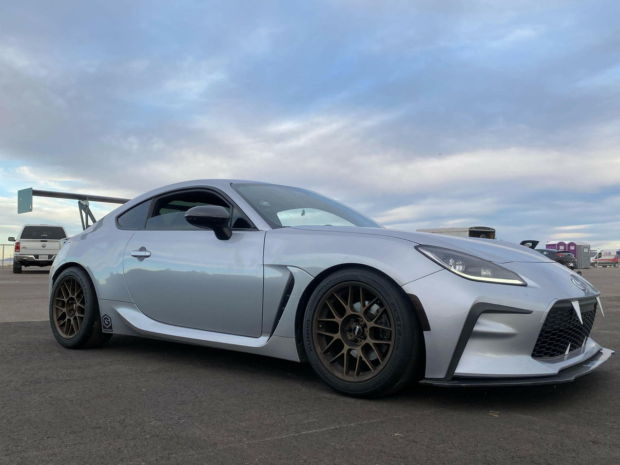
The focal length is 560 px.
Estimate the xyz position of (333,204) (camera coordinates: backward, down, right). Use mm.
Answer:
(-4474, -229, 192)

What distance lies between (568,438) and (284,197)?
8.08 feet

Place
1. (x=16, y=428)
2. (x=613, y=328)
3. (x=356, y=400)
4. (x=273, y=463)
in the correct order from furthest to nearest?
(x=613, y=328)
(x=356, y=400)
(x=16, y=428)
(x=273, y=463)

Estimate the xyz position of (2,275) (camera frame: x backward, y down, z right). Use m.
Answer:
(-19.68, 1.54, -10.93)

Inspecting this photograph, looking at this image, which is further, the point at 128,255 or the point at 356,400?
the point at 128,255

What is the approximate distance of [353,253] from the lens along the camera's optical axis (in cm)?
310

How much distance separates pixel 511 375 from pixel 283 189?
2.30 meters

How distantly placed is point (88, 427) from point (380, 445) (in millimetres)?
1311

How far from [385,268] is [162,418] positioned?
1.34 metres

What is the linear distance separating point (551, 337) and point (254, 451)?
1635 mm

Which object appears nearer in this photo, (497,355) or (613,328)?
(497,355)

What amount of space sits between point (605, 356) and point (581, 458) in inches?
56.8

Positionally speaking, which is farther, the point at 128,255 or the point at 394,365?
the point at 128,255

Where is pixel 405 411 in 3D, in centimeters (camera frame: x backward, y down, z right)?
(-280, 90, 48)

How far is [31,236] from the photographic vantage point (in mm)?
21182

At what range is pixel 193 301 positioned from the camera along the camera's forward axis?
375 cm

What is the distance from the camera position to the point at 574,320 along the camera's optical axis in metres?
3.00

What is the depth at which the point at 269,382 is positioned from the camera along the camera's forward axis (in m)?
3.41

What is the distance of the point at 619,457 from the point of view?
7.27ft

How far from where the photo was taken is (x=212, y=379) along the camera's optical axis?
350 cm

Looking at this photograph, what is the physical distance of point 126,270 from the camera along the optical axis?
422 centimetres

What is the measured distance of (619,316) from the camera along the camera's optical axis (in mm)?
7666

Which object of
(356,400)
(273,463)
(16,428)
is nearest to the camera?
(273,463)
